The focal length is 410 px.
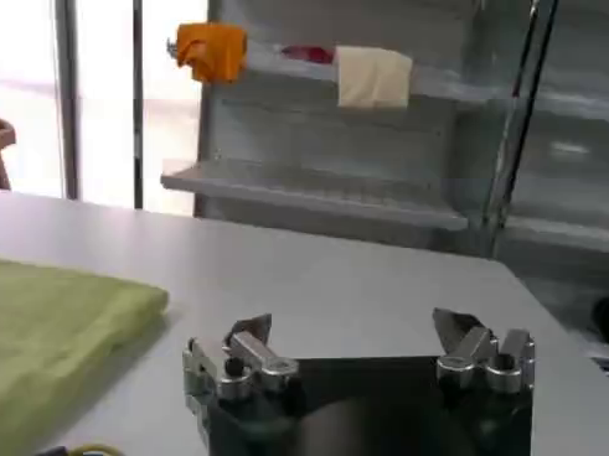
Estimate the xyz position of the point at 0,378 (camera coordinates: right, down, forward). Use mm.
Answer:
(-201, 101, 292)

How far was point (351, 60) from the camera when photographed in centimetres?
110.5

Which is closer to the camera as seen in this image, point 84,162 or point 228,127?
point 228,127

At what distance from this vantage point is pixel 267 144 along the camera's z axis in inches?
61.56

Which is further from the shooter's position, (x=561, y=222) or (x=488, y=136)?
(x=561, y=222)

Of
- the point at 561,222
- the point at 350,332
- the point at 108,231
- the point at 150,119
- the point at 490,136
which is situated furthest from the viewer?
the point at 150,119

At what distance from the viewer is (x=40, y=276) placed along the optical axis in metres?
0.405

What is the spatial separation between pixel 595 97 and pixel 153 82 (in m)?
1.721

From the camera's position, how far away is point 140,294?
0.383 meters

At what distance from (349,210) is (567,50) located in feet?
3.156

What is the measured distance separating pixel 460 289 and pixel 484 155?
0.735 meters

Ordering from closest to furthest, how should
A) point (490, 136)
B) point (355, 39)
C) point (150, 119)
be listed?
1. point (490, 136)
2. point (355, 39)
3. point (150, 119)

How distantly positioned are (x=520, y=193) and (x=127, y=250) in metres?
1.377

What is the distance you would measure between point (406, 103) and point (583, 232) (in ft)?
2.309

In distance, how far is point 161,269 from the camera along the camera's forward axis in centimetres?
48.9

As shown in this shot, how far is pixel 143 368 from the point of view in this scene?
31.9 cm

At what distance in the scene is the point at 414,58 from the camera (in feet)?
4.734

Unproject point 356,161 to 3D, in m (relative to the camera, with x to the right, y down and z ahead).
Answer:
(0.198, -0.247, 1.531)

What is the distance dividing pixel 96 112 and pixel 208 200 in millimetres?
729

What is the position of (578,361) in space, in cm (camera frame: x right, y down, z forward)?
(27.4, 13.3, 37.9)

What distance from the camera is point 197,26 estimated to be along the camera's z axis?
114.6 centimetres

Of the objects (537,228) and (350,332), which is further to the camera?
(537,228)

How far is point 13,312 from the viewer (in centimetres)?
36.2
